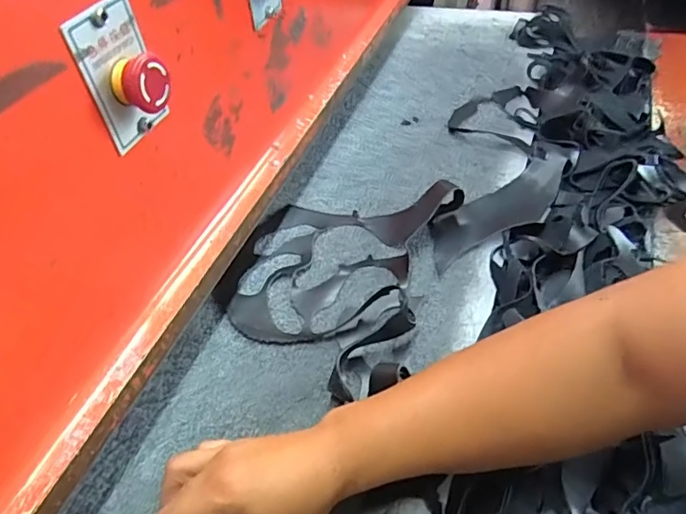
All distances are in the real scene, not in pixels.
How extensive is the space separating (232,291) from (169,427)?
14.5cm

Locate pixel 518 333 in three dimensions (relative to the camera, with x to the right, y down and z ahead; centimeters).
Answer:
(12.2, 5.3, 35.5)

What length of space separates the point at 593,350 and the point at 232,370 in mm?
292

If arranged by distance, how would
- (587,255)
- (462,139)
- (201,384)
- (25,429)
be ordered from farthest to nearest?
(462,139)
(587,255)
(201,384)
(25,429)

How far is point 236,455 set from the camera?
34.0 cm

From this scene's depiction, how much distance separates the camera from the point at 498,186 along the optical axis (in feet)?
1.993

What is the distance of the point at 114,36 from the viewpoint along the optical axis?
0.331 metres

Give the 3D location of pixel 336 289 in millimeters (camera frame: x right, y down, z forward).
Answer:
(-7, 32, 513)

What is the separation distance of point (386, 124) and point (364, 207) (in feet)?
0.600

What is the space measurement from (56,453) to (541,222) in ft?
1.596

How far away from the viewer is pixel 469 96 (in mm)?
745

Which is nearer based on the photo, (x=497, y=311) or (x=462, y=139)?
(x=497, y=311)

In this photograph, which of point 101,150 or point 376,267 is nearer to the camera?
point 101,150

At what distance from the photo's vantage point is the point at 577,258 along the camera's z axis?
1.682 feet

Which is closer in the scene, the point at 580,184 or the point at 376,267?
the point at 376,267

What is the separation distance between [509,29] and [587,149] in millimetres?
355

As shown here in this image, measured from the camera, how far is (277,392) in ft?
1.439

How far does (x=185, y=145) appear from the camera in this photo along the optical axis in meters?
0.425

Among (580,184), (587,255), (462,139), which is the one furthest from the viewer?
(462,139)

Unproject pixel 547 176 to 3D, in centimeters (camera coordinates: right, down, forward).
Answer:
(23.6, -9.4, 59.4)

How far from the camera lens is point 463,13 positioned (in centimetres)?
92.7

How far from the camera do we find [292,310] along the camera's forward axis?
49.7 centimetres

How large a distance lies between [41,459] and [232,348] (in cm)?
17.3
